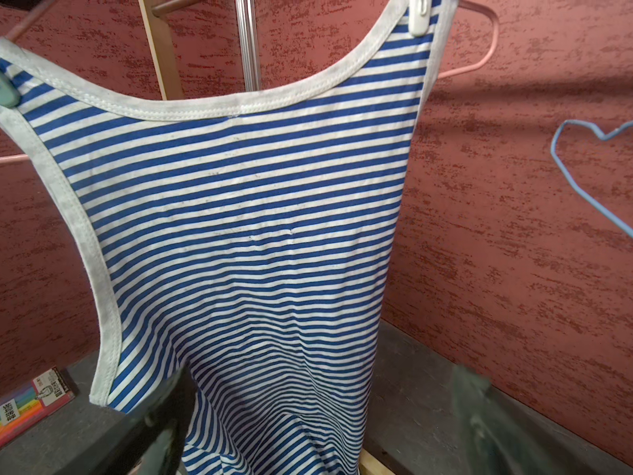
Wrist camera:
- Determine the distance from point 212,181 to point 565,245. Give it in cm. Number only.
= 46.1
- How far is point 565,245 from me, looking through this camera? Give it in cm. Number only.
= 36.7
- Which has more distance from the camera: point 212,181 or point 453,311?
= point 453,311
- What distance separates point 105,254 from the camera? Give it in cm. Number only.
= 19.1
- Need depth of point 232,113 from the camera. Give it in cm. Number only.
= 18.4
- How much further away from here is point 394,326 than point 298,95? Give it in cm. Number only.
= 46.3
